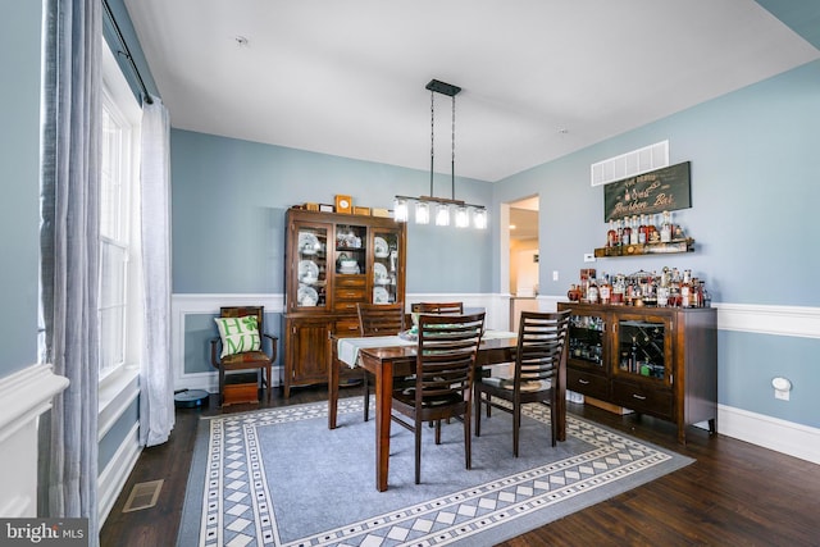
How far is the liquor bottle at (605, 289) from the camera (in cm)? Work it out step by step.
Edges: (605, 273), (605, 304)
Physical span: about 29.4 cm
Span in the image = 304 - 273 = 31 px
Focal length: about 390 px
Distance = focal length * physical span / span in the image = 390 * 29.4 / 31 = 369.9 cm
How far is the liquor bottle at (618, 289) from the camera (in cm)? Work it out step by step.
Edges: (619, 274), (618, 304)
Physical span: about 29.1 cm
Span in the image = sqrt((619 - 618)^2 + (304 - 274)^2) = 30 px
Distance = focal length * physical span / span in the image = 390 * 29.1 / 30 = 378.3 cm
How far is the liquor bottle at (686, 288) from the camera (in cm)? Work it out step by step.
Edges: (685, 270), (685, 307)
Physical span: about 30.8 cm
Span in the image = 307 - 270 = 37 px
Distance = focal length * physical span / span in the image = 390 * 30.8 / 37 = 324.6 cm
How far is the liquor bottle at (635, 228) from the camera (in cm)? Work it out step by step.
Edges: (634, 215), (634, 244)
Physical span: about 28.4 cm
Span in the image = 244 - 215 = 29 px
Distance = focal length * physical span / span in the image = 390 * 28.4 / 29 = 381.9 cm
